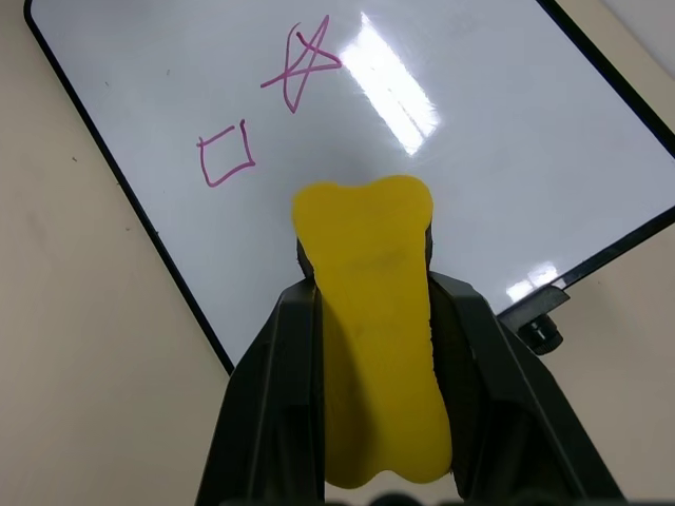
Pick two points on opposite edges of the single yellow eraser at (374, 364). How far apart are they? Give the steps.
Physical size ≈ 5.7 cm
Endpoints: (360, 186), (383, 471)
Size in the image = √((383 - 360)² + (471 - 186)²) = 286 px
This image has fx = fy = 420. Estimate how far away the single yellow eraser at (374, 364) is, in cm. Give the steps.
Depth = focal length · physical size / size in the image = 420 · 5.7 / 286 = 8.4 cm
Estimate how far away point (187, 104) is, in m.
0.194
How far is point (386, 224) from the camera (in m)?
0.089
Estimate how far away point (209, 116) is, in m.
0.191
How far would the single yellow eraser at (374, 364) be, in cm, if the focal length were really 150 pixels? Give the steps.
Depth = focal length · physical size / size in the image = 150 · 5.7 / 286 = 3.0 cm
